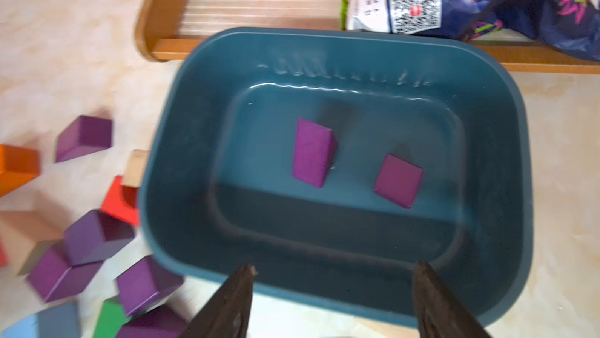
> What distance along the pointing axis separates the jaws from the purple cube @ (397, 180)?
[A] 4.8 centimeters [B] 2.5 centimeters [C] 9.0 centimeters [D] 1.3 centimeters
C
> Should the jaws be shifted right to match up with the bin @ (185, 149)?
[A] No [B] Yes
A
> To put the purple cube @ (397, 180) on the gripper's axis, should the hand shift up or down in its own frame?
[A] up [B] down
B
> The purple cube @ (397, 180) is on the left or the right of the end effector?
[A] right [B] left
A
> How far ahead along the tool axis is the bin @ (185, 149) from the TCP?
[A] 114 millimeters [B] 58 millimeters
A
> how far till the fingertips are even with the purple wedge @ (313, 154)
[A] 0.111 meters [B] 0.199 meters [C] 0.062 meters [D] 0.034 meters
A
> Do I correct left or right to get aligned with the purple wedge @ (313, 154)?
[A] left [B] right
A
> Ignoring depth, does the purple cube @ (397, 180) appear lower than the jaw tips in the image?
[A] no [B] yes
A
